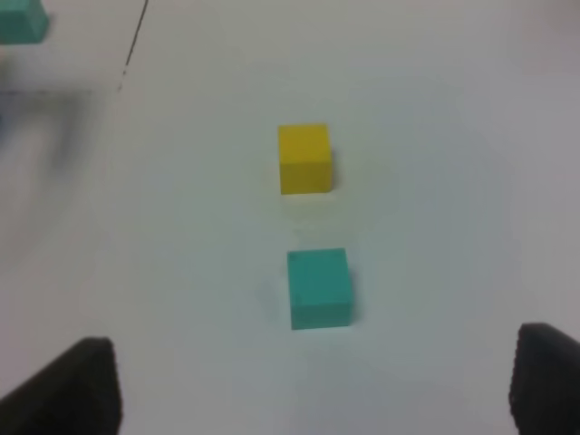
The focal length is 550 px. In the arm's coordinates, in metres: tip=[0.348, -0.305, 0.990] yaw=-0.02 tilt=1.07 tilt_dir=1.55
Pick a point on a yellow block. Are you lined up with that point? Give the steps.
Yellow block: pixel (305, 159)
Spot straight below the gripper: below the image
Gap right in the image ≈ 0.017 m
Gap up in the image ≈ 0.238 m
Image right, in the arm's axes = (cos(yaw), sin(yaw)) = (cos(-0.02), sin(-0.02)) = (1.000, -0.020)
Image up, in the arm's axes = (-sin(yaw), cos(yaw)) = (0.020, 1.000)
Move = gap right × image right + gap up × image up = 0.017 × (1.000, -0.020) + 0.238 × (0.020, 1.000) = (0.022, 0.238) m
Goal = tip + move = (0.348, -0.305) + (0.022, 0.238) = (0.370, -0.067) m
Length of the move = √(0.022² + 0.238²) = 0.239 m
Lined up (within 0.02 m)? 0.239 ≥ 0.02, so no
